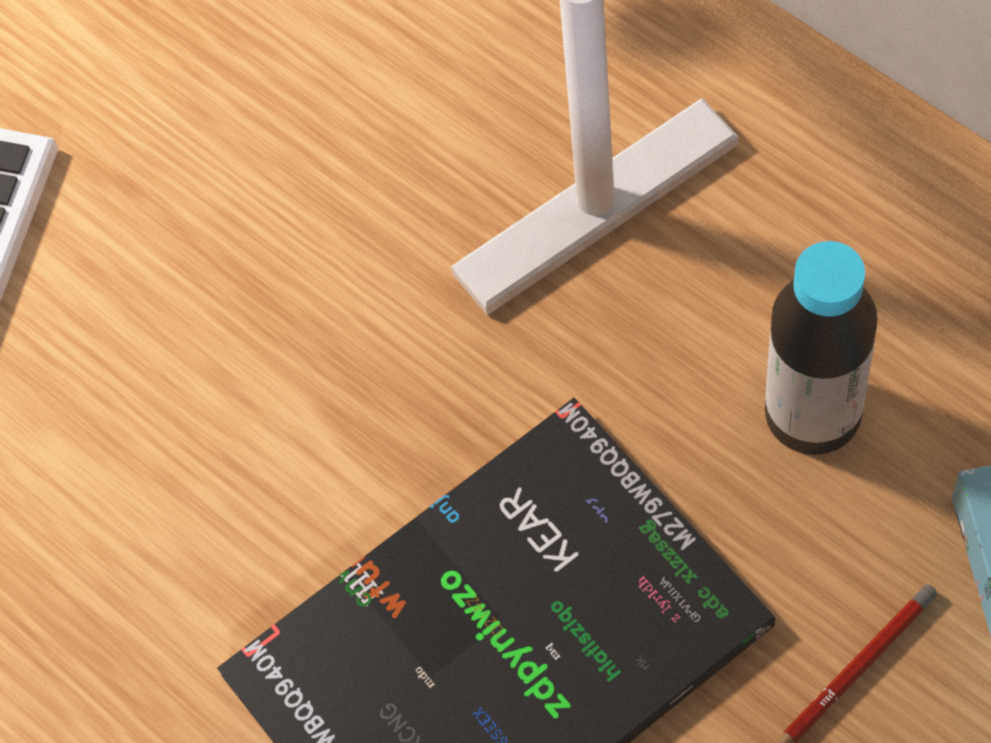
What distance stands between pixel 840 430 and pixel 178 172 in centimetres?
37.3

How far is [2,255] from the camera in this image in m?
1.18

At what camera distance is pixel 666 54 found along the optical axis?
122.0 cm

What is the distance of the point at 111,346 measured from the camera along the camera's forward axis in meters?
1.17

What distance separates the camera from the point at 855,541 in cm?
109.4

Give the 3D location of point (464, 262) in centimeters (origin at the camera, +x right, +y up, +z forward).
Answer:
(-1.6, 5.5, 116.1)

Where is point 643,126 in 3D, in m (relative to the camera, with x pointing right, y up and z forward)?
(0.077, 0.127, 1.202)

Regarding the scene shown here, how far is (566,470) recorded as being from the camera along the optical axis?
1.11m

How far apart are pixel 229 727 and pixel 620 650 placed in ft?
0.61

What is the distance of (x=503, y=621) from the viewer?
1.08 metres

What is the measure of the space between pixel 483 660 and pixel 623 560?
81 mm

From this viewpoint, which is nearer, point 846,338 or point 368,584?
point 846,338

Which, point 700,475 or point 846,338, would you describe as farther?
point 700,475

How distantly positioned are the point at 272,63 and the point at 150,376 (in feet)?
0.63

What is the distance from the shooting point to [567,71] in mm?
1057

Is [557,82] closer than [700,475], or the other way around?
[700,475]

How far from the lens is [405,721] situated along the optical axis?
3.478 feet

